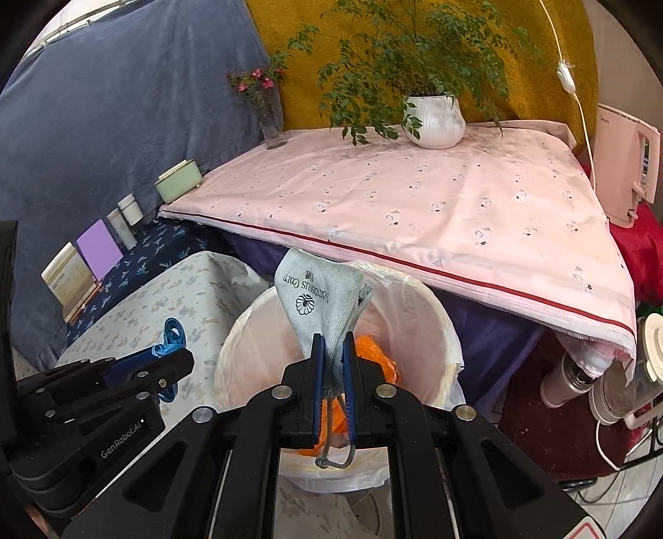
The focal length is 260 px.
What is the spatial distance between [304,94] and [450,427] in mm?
1209

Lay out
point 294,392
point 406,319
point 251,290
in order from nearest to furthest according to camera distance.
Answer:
point 294,392, point 406,319, point 251,290

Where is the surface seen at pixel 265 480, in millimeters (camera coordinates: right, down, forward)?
(-16, 46, 44)

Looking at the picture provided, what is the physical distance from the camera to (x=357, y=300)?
0.434 feet

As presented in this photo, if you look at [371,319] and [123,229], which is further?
[123,229]

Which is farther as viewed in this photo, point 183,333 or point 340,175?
point 340,175

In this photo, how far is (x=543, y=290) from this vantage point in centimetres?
19.1

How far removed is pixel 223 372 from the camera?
0.811ft

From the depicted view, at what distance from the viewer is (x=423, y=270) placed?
0.890ft

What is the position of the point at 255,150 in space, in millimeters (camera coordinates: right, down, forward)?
(-364, -603, 1064)

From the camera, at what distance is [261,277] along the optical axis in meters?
0.612

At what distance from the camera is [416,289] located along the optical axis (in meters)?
0.268

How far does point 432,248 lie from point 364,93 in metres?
0.431

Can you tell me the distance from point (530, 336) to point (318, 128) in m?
1.145

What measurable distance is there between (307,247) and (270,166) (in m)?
0.511

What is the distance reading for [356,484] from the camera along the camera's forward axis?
18.4cm

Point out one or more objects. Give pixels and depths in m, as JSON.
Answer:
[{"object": "bin", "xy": [439, 324], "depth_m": 0.231}, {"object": "grey drawstring pouch", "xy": [320, 303], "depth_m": 0.139}]

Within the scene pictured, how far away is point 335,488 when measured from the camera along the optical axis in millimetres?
187
